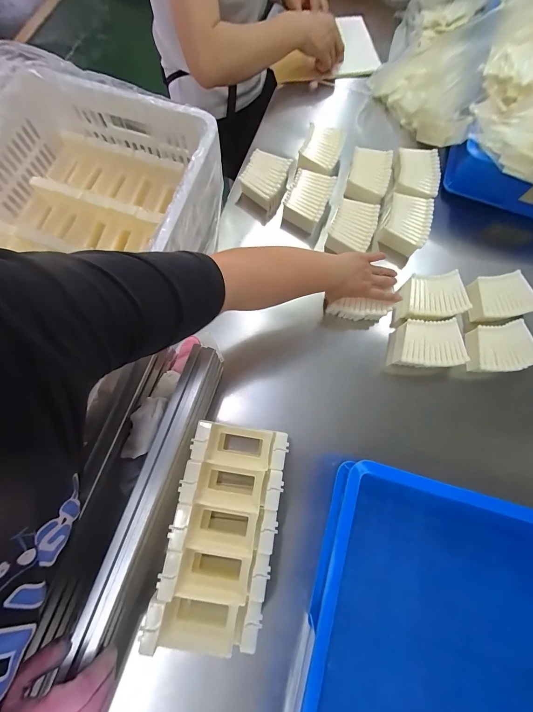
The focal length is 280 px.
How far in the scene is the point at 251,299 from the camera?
321 millimetres

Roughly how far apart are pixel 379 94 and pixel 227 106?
0.434 metres

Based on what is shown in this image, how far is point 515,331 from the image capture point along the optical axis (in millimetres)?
493

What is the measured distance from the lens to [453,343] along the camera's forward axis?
479 mm

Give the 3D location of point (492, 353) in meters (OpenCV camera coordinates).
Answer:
(0.386, -0.004, 0.481)

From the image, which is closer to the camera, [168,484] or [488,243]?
[168,484]

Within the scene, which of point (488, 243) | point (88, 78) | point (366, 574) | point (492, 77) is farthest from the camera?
point (488, 243)

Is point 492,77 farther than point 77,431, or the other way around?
point 492,77

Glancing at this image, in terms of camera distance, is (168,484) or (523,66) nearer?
(168,484)

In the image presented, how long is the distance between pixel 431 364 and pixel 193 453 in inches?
15.87

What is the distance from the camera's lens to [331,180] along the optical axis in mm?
568

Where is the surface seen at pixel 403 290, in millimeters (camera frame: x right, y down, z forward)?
(259, -123, 531)

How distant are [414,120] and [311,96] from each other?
0.263m

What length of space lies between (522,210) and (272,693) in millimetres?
954

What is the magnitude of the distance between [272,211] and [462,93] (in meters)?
0.441

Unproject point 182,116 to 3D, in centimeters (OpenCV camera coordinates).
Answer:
(-13.9, -39.8, 46.8)

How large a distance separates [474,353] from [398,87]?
65.1cm

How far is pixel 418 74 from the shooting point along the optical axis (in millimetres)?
636

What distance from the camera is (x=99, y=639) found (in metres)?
0.293

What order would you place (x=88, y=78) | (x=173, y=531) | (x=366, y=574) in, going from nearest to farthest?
(x=173, y=531)
(x=366, y=574)
(x=88, y=78)

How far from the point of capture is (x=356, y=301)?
1.601 ft

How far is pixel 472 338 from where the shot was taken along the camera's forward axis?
0.500 metres

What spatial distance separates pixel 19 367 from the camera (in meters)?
0.162
